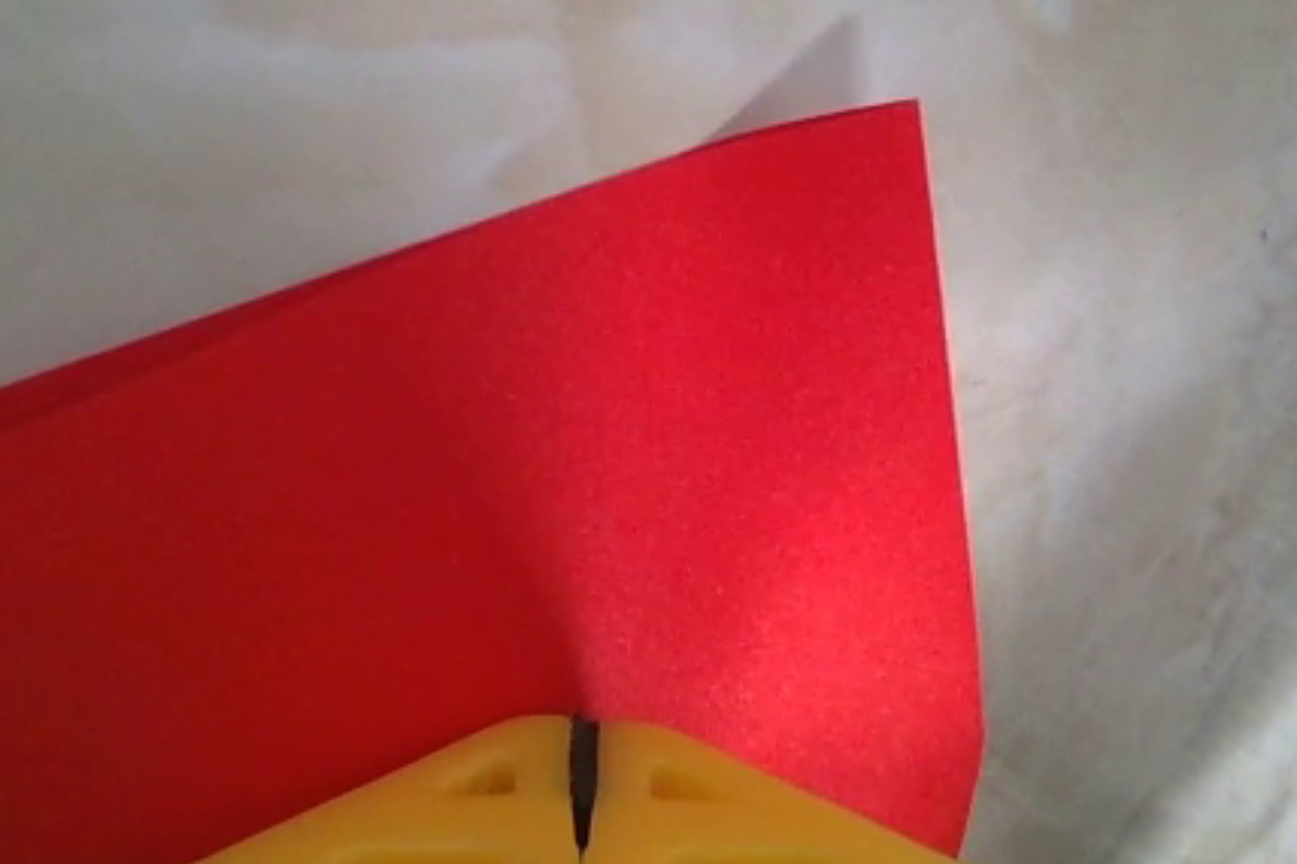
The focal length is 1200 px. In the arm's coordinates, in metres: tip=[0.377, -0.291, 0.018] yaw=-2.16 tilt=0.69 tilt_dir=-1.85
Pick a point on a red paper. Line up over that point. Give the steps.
Red paper: at (604, 453)
Going straight down, the gripper lands at: (567, 771)
Error right in the picture ≈ 0.002 m
Error up in the picture ≈ 0.026 m
Picture right, in the arm's axes = (cos(yaw), sin(yaw)) = (cos(-2.16), sin(-2.16)) = (-0.556, -0.831)
Picture up, in the arm's axes = (-sin(yaw), cos(yaw)) = (0.831, -0.556)
Move = error right × picture right + error up × picture up = 0.002 × (-0.556, -0.831) + 0.026 × (0.831, -0.556) = (0.020, -0.016) m
Goal = tip + move = (0.377, -0.291) + (0.020, -0.016) = (0.397, -0.307) m
Distance to move = √(0.020² + (-0.016)²) = 0.026 m
Lined up before the move (within 0.02 m)? 0.026 ≥ 0.02, so no
